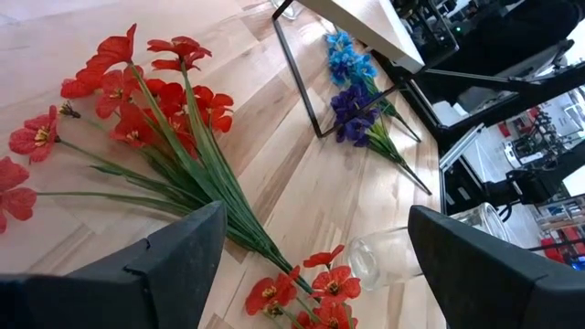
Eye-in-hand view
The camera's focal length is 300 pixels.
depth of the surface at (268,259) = 24.7 cm
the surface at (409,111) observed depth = 71.7 cm
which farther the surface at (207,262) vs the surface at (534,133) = The surface at (534,133)
